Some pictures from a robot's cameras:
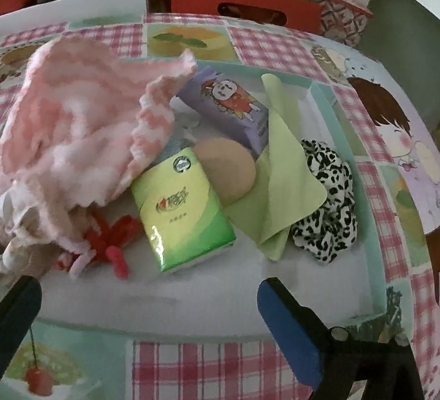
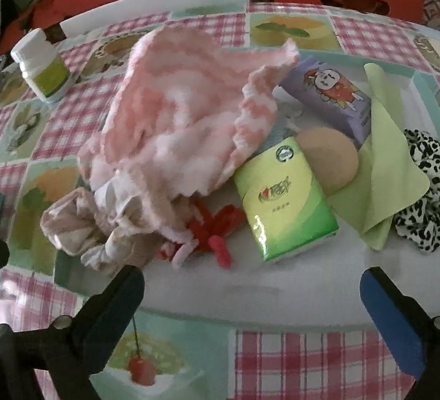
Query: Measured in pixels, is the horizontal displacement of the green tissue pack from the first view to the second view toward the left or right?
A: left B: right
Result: B
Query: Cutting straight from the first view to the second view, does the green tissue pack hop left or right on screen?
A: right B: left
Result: A
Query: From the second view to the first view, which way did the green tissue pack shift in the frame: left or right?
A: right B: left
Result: B
